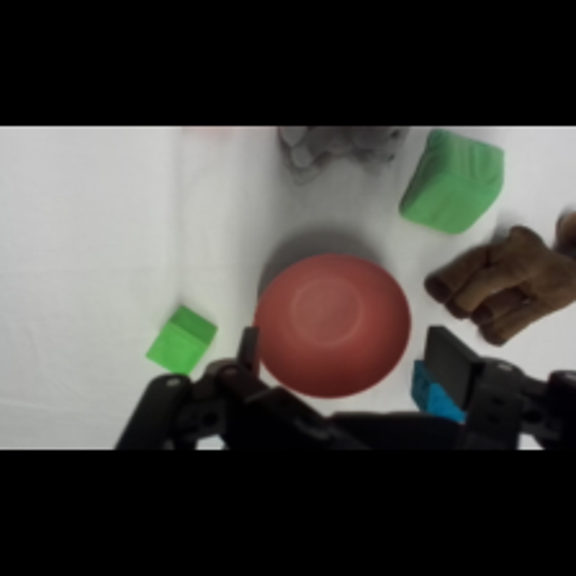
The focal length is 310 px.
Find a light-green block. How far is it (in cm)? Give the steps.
Location: (456, 181)
Edges: (421, 170), (492, 200)
Size in the image = √((492 - 421)² + (200 - 170)²) = 77 px
True size ≈ 7.7 cm
Distance from the camera = focal length · true size / size in the image = 310 · 7.7 / 77 = 31.0 cm
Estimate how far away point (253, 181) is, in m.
0.359
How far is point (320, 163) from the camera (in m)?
0.327
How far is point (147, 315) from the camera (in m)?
0.411
